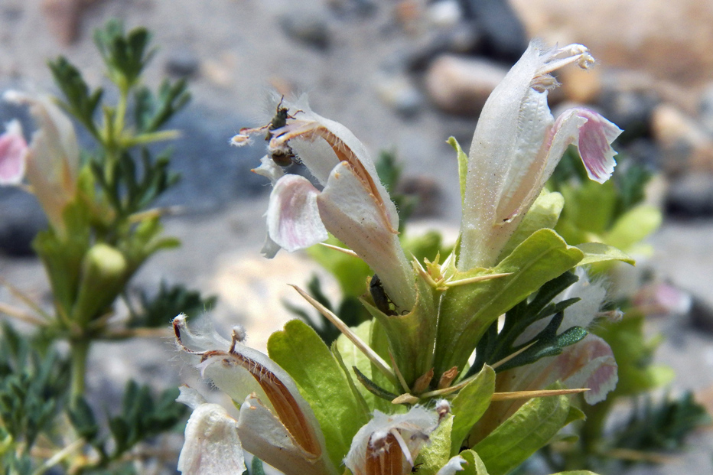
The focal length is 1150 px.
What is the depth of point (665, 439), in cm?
19.7
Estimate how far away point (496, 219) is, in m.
0.12
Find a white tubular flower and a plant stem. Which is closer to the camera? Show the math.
White tubular flower: at (525, 150), depth ≈ 12.3 cm
Plant stem: at (78, 367), depth ≈ 18.3 cm
Depths: 12.3 < 18.3
Answer: white tubular flower
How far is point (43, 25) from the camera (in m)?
0.38
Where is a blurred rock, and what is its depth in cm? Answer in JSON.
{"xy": [210, 161], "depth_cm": 35.0}
